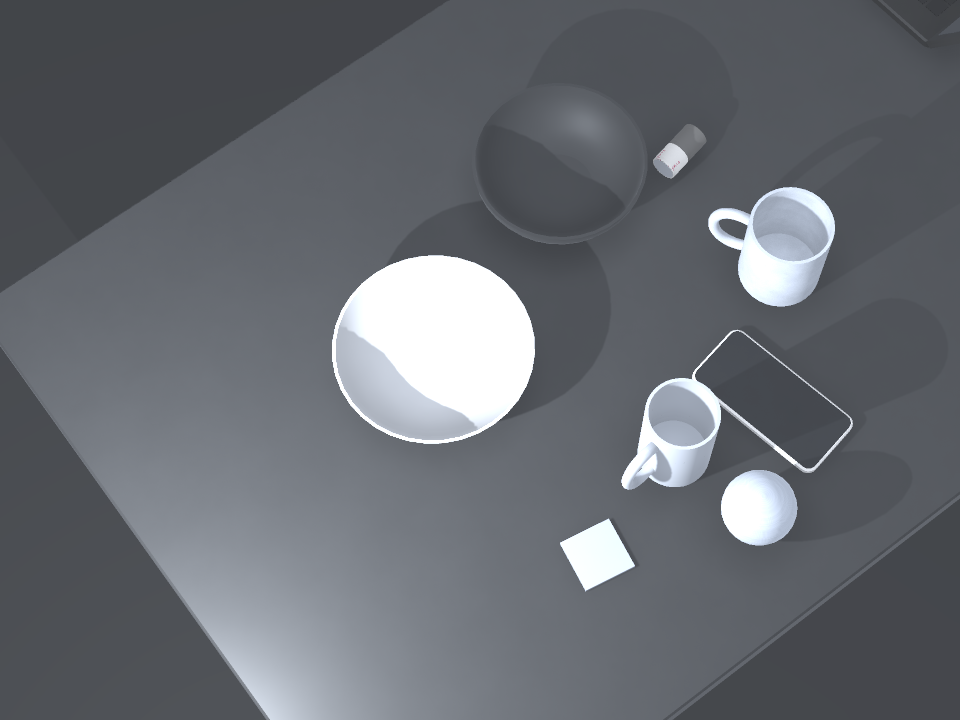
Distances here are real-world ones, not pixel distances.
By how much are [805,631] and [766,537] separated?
2.729 feet

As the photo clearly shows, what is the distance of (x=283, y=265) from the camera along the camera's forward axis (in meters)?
1.872

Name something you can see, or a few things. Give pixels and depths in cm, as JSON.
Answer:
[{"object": "mug", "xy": [785, 237], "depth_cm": 187.1}, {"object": "ball", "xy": [759, 507], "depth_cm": 170.9}]

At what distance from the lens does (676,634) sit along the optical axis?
173.5 centimetres

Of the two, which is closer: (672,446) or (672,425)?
(672,446)

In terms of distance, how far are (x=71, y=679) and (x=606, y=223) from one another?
1.052m

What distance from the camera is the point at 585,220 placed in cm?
187.8

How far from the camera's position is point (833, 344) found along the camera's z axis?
1834 mm

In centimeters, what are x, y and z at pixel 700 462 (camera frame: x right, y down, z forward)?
(19.4, 9.0, 173.8)

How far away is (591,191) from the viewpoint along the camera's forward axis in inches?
74.49

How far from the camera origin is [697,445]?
66.53 inches

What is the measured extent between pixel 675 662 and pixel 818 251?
41.2cm

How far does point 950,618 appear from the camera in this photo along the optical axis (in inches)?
99.04

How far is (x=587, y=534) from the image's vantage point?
1.766 meters

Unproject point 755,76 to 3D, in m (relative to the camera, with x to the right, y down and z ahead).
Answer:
(0.271, -0.279, 1.941)

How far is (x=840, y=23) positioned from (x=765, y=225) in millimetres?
254

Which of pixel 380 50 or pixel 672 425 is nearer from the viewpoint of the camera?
pixel 672 425
